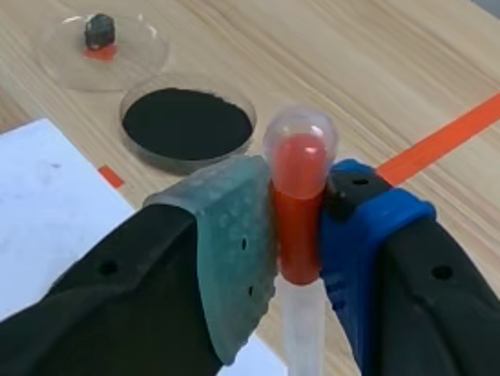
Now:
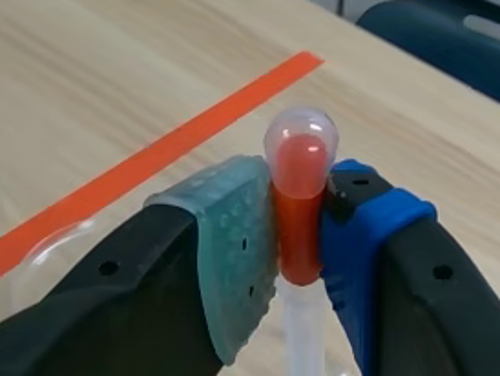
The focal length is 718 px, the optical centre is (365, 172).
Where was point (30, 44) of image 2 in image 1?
[289, 59]
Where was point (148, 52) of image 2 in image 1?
[385, 72]
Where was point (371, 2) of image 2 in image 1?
out of view
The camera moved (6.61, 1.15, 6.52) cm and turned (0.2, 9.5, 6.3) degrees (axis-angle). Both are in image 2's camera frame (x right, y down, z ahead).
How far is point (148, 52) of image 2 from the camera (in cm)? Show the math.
Same point in image 1: (385, 72)
Lens distortion: small
Corrected for the turn = (385, 72) rotated by (-0.2, -9.5, -6.3) degrees = (254, 79)
Disparity in x = 254 - 148 = 106 px
Pixels from centre = 254 - 365 = -111 px
Depth = (focal length * move right - pixels from centre * move ahead) / disparity = (718 * 6.61 - (-111) * 6.52) / 106 = (4745.98 - (-723.72)) / 106 = 5469.7 / 106 = 51.6 cm
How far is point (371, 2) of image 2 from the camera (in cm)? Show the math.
Same point in image 1: out of view, so can't triangulate
Depth by eye ≈ 128.4 cm
